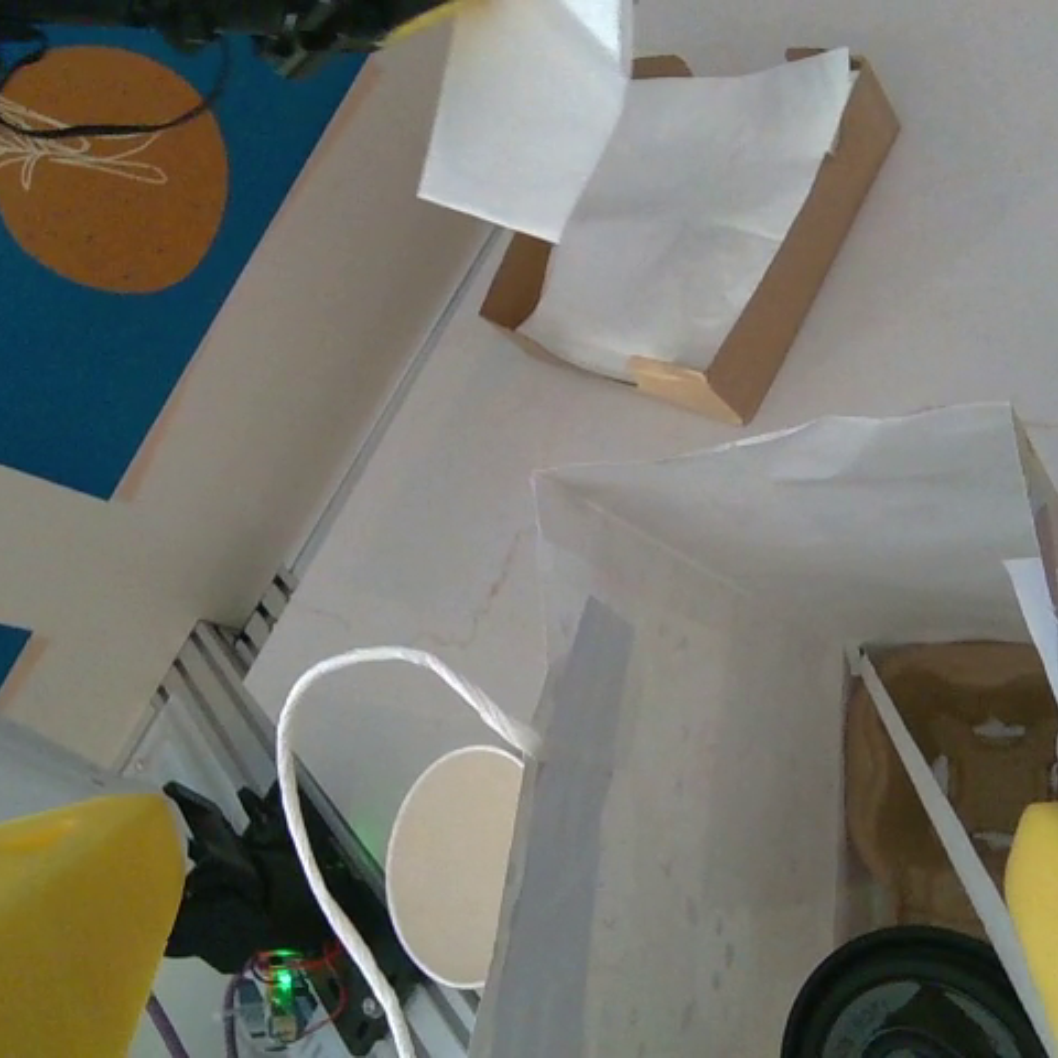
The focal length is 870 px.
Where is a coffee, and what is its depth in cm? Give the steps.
Pixel: (900, 1003)
Endpoints: (801, 990), (1015, 990)
Size in the image = 1015 - 801 = 214 px
True size ~ 6.1 cm
Depth = focal length * true size / size in the image = 870 * 6.1 / 214 = 24.8 cm
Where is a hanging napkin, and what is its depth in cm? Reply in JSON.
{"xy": [521, 111], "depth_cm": 35.6}
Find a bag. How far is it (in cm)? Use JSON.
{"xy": [763, 530], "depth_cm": 23.5}
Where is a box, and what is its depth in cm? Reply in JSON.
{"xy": [763, 353], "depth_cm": 49.6}
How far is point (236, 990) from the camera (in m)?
0.585
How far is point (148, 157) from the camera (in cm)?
60.6
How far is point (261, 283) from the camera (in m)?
0.695
